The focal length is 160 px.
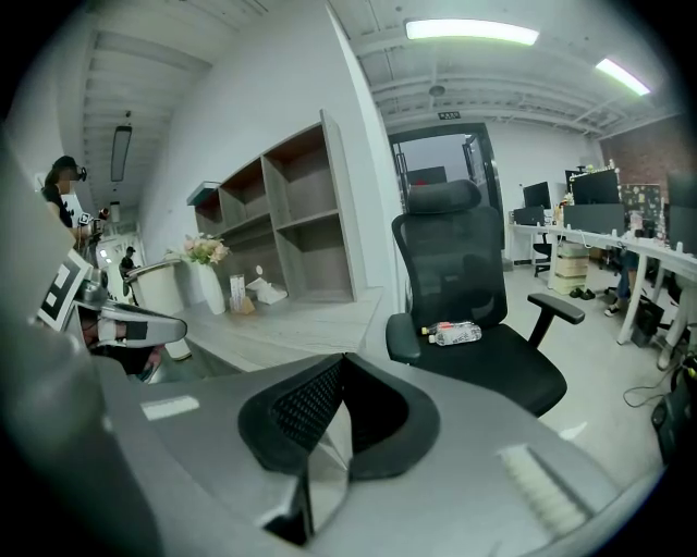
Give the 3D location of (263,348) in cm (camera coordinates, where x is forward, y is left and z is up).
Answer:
(31.6, 17.8, -16.2)

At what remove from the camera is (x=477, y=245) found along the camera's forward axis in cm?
61.3

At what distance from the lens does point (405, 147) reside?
260.8 cm

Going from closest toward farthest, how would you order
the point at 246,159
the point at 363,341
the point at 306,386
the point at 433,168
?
1. the point at 306,386
2. the point at 363,341
3. the point at 246,159
4. the point at 433,168

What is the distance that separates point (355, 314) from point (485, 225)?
2.343 ft

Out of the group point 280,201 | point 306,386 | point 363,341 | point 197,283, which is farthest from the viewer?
point 197,283

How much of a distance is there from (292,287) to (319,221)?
260 millimetres

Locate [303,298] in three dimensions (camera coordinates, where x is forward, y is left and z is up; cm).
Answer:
(59.9, 15.8, -9.3)

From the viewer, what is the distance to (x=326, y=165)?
1.708 ft

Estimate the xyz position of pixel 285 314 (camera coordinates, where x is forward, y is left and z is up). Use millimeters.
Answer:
(479, 183, -126)

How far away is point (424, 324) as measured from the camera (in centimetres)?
71.3

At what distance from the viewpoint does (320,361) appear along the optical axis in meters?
0.094

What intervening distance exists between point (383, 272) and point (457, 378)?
425 millimetres

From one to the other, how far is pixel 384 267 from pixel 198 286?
1.491 m

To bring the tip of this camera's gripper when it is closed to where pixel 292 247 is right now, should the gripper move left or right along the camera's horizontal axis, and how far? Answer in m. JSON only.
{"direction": "left", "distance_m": 0.197}

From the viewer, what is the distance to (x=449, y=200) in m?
0.648

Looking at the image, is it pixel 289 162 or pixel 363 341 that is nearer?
pixel 363 341

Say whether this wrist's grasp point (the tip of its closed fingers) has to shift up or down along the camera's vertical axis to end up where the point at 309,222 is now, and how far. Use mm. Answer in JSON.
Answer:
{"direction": "up", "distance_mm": 223}

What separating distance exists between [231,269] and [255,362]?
823mm

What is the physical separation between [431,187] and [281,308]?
0.843 m

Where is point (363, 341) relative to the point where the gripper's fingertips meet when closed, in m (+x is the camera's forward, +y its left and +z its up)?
(0.205, -0.041, -0.081)

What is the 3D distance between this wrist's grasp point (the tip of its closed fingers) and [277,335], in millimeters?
318

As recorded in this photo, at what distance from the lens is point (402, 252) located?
2.388 ft

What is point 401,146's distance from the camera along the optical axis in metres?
2.627

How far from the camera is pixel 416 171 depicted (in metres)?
2.758

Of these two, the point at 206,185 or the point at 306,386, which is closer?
the point at 306,386
